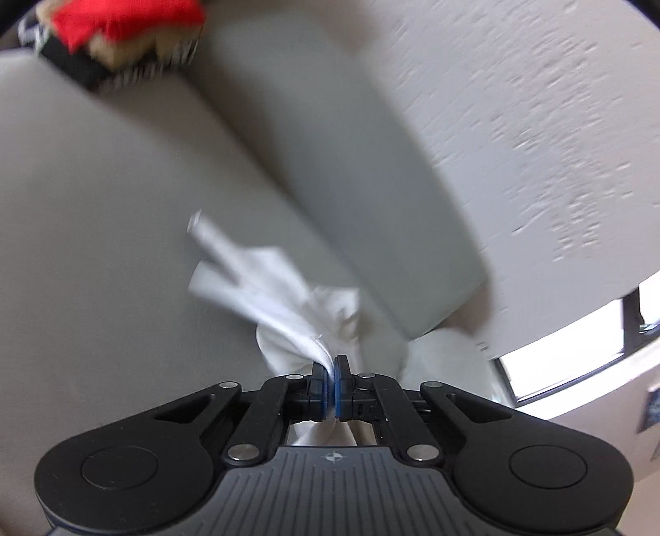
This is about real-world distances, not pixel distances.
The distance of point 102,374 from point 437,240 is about 59 cm.
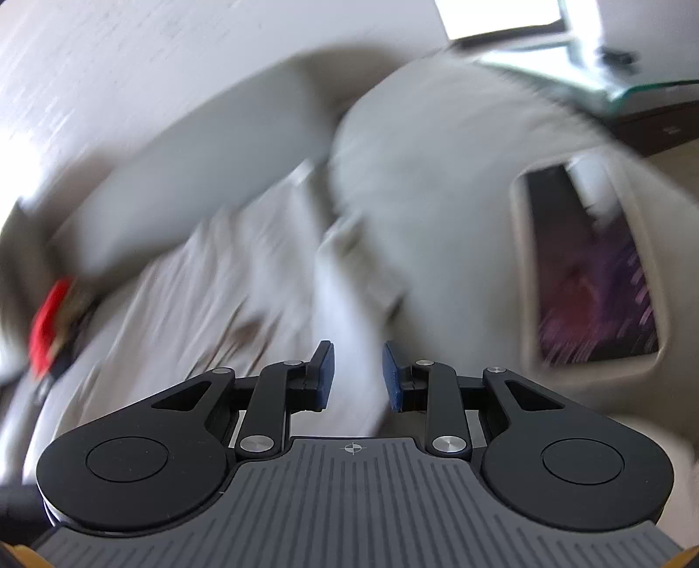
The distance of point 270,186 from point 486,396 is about 60 cm.
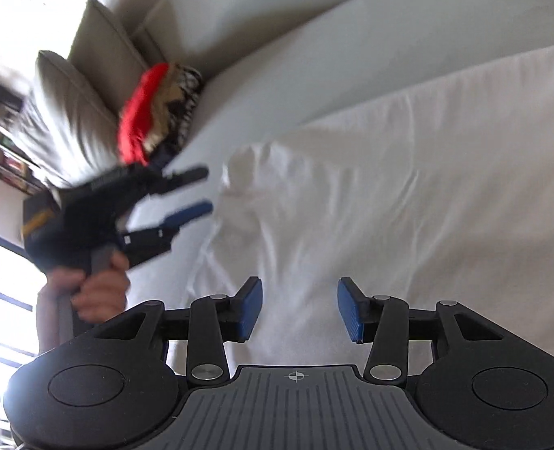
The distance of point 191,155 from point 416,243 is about 39 cm.
